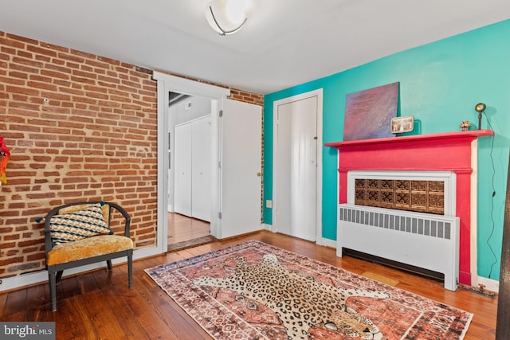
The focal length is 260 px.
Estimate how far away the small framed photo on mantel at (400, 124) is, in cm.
285.0
